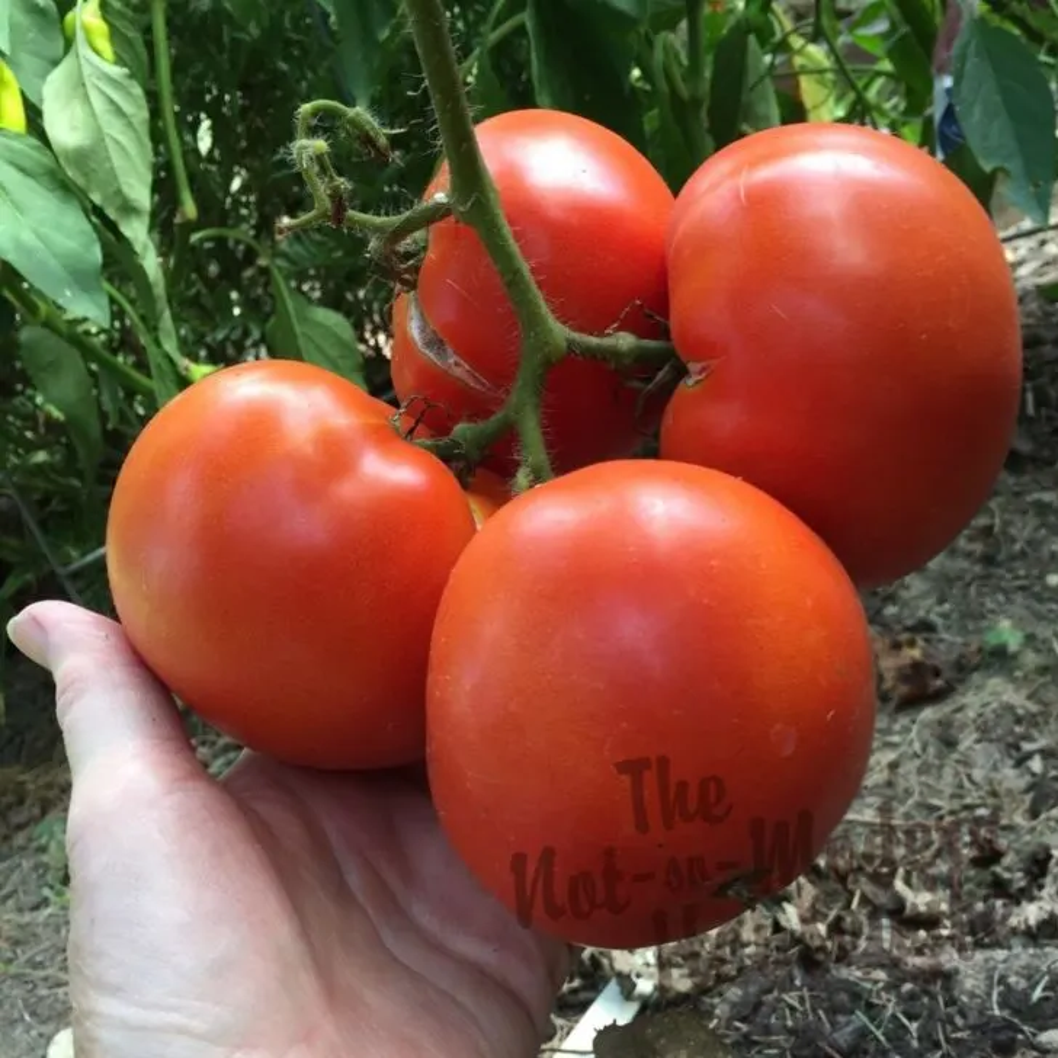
### Tell me the distance between the camera and the ripe red tomato at pixel 645,699. In cm, please.
33.9cm.

### Depth estimate for the cluster of tomatoes, please. In cm, please.
34.5cm.

### How much distance separates the camera from point 208,551? In cm, please.
37.4cm.

### what is distance of point 105,894 to the camera
In cm, please.
41.6cm.

### how far away is point 298,491 from the camera in this shot
In cm, please.
37.3cm.

### What's the camera's distance to point 525,153? In cm, please.
40.1cm.

### How much distance lies between the ripe red tomato at pixel 645,699 and the cluster of tomatoes at pixel 609,568, point to point? In cm, please.
2.5cm.

### Find the distance between point 208,551 and point 105,894. In cm, please.
9.1cm.

